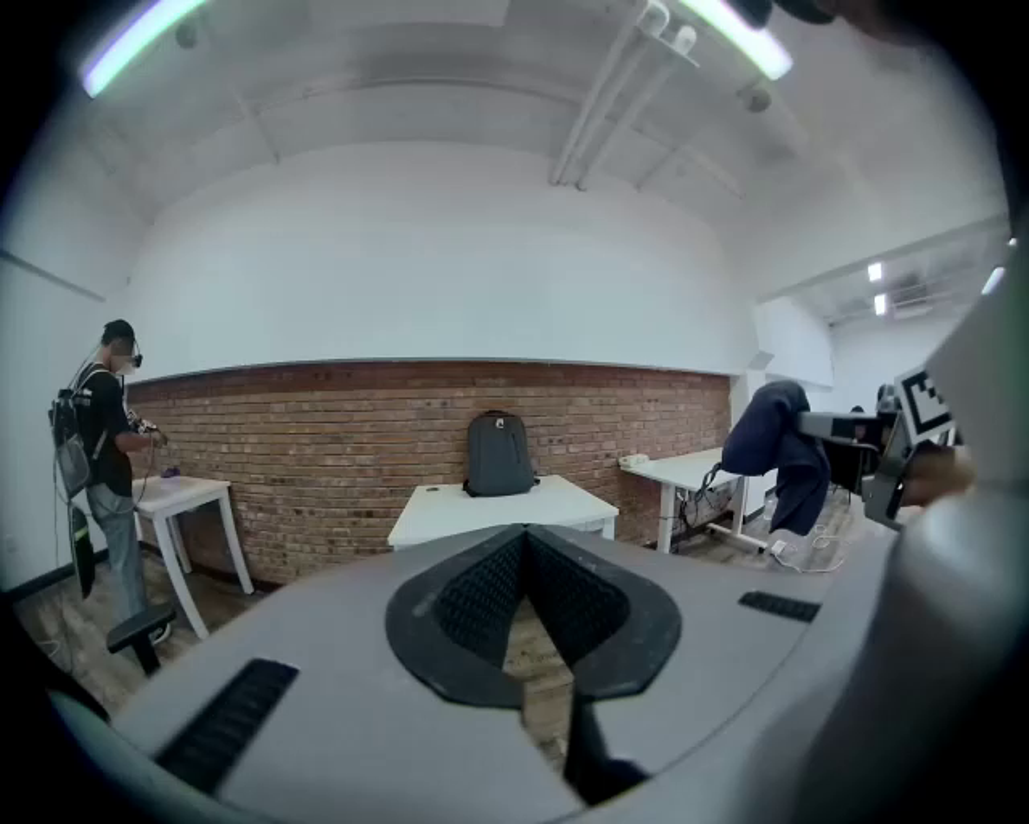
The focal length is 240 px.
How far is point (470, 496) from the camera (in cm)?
103.4
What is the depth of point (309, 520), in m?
1.041
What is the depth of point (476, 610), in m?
0.070
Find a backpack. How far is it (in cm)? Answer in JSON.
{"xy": [499, 444], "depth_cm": 109.8}
